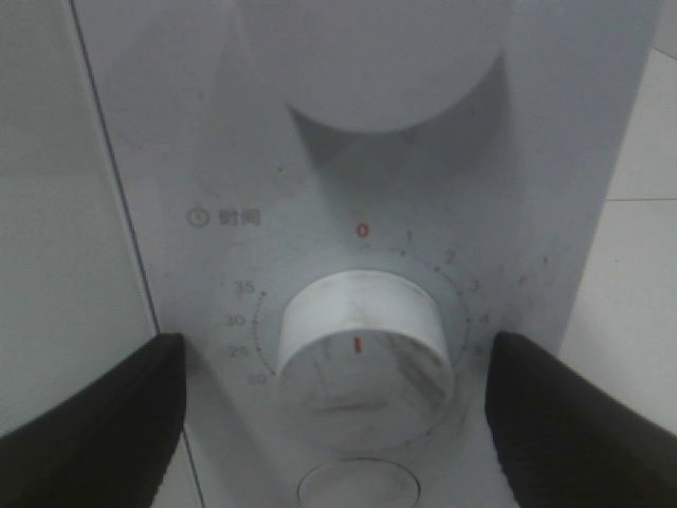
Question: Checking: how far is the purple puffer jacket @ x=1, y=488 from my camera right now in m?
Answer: can't see any purple puffer jacket

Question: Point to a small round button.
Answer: x=355, y=489

